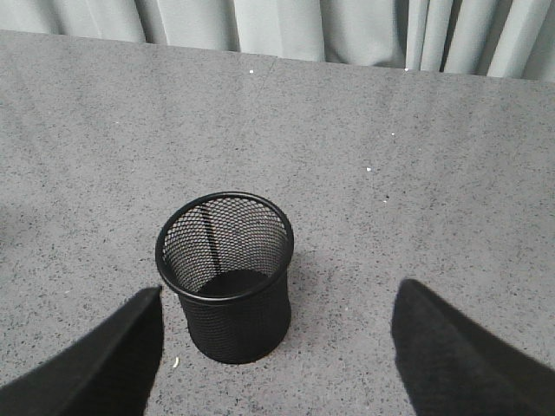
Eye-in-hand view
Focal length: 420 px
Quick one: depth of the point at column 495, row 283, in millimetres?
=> Approximately 358 mm.
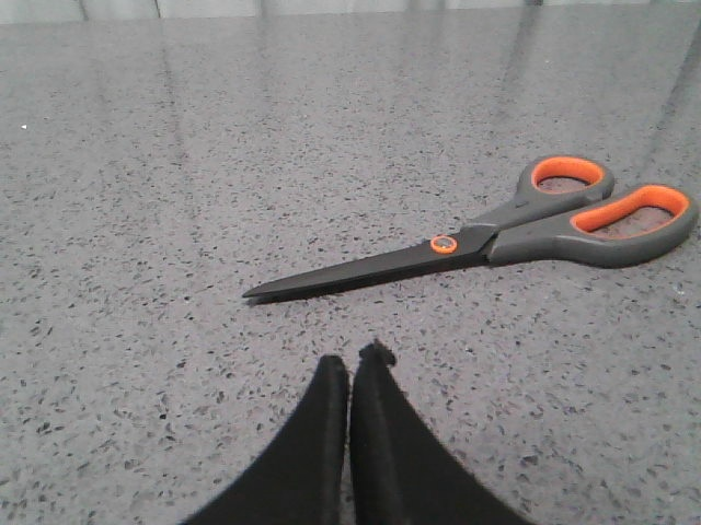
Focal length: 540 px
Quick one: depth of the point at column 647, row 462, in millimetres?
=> Approximately 150 mm.
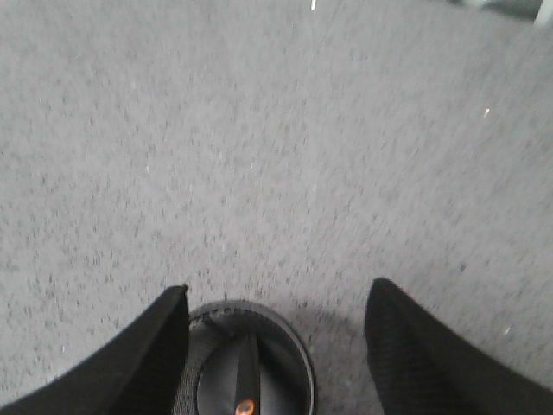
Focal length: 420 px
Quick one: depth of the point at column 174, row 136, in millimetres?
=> Approximately 388 mm.
